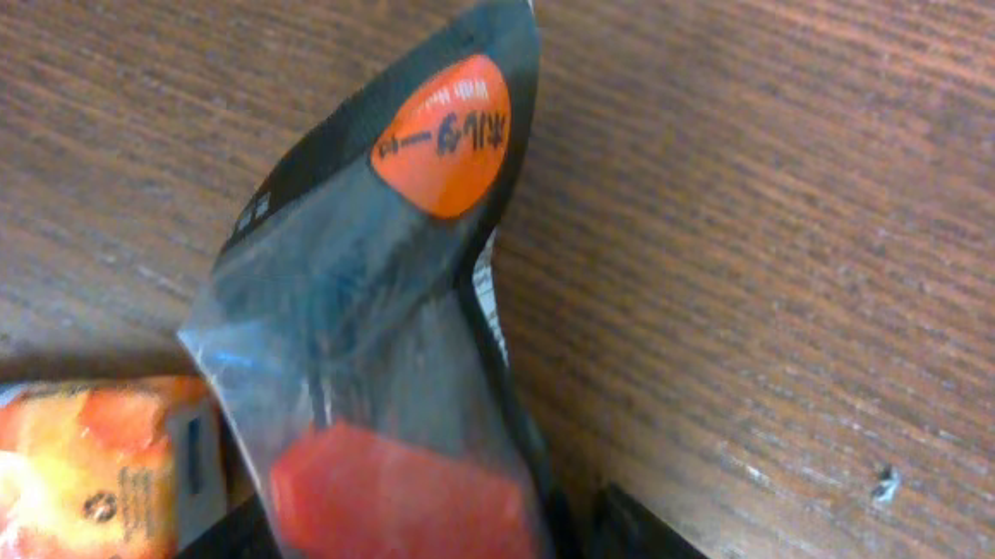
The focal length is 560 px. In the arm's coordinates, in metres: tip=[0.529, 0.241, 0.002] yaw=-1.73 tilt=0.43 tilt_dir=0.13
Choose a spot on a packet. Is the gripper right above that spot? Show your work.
Packet: pixel (337, 335)
Where the gripper would land: (440, 512)
Error right in the image ≈ -0.010 m
Error up in the image ≈ 0.032 m
Image right, in the arm's axes = (cos(yaw), sin(yaw)) = (cos(-1.73), sin(-1.73)) = (-0.159, -0.987)
Image up, in the arm's axes = (-sin(yaw), cos(yaw)) = (0.987, -0.159)
Move = error right * image right + error up * image up = -0.010 * (-0.159, -0.987) + 0.032 * (0.987, -0.159) = (0.033, 0.005) m
New position = tip + move = (0.529, 0.241) + (0.033, 0.005) = (0.562, 0.246) m
Length of the move = sqrt(0.033^2 + 0.005^2) = 0.033 m
Lined up (within 0.02 m)? 0.033 >= 0.02, so no
